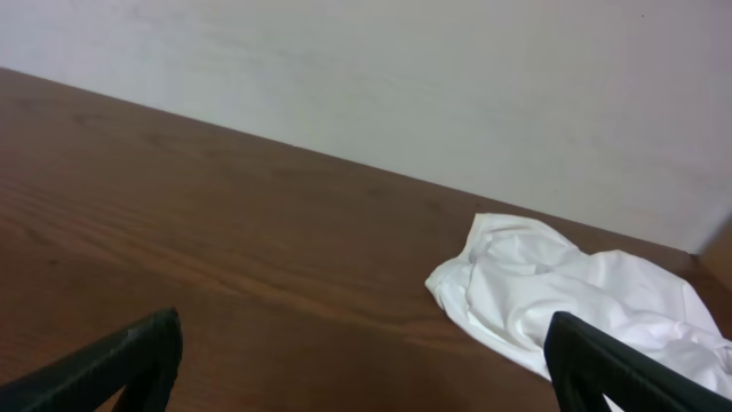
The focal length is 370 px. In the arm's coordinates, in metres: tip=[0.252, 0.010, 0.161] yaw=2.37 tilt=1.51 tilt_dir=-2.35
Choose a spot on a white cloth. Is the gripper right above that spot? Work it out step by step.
White cloth: at (519, 276)
Where the gripper would land: below the picture
Gap right in the picture ≈ 0.178 m
Gap up in the picture ≈ 0.220 m
Picture right, in the arm's axes = (cos(yaw), sin(yaw)) = (cos(2.37), sin(2.37)) = (-0.717, 0.697)
Picture up, in the arm's axes = (-sin(yaw), cos(yaw)) = (-0.697, -0.717)
Move = gap right * picture right + gap up * picture up = 0.178 * (-0.717, 0.697) + 0.220 * (-0.697, -0.717) = (-0.281, -0.034) m
New position = tip + move = (0.252, 0.010) + (-0.281, -0.034) = (-0.029, -0.024) m
Distance to move = sqrt((-0.281)^2 + (-0.034)^2) = 0.283 m
Lined up (within 0.02 m)? 0.283 >= 0.02, so no
